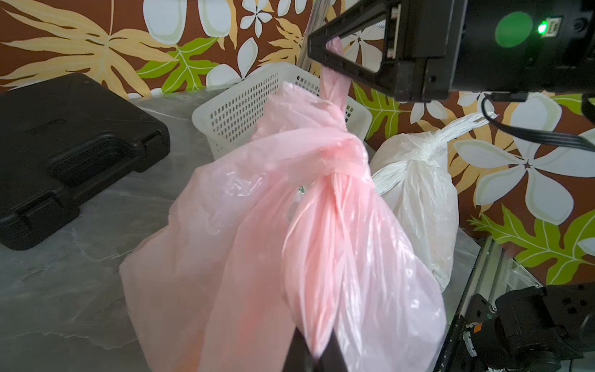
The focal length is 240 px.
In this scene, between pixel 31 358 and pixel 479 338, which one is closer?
pixel 31 358

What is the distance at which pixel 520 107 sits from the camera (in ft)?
1.562

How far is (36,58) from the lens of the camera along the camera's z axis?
1.389ft

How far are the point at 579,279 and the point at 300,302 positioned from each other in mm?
765

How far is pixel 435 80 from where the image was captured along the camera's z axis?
12.5 centimetres

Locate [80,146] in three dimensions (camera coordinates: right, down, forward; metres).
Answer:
(-0.296, -0.051, 0.355)

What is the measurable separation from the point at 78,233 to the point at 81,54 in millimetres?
310

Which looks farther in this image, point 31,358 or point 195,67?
point 195,67

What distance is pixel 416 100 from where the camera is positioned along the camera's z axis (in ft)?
0.440

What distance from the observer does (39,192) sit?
0.989 ft

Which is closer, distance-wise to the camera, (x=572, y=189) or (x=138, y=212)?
(x=138, y=212)

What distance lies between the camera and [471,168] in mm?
580

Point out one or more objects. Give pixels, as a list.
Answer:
- knot [343,159]

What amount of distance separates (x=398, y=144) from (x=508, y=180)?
295 millimetres

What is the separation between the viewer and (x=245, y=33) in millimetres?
637

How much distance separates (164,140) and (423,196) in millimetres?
457

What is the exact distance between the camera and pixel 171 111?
54.5cm

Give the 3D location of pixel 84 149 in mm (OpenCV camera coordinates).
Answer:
(-294, -48, 359)
